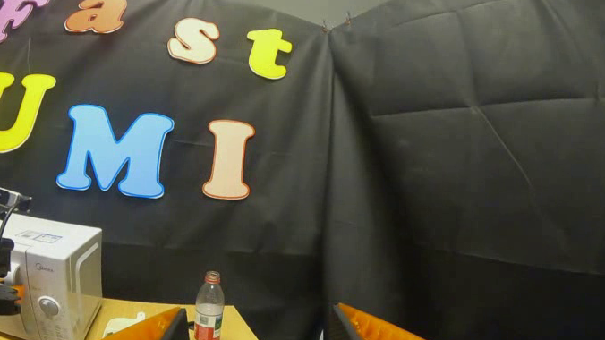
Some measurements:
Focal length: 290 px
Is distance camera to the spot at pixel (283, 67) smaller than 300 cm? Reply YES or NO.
YES.
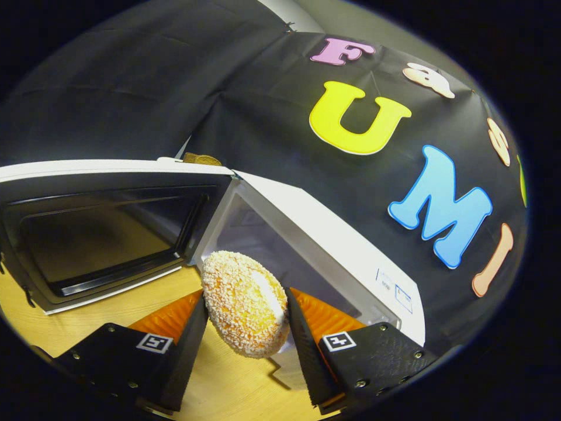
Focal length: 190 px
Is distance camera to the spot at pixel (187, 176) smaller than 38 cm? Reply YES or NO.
YES.
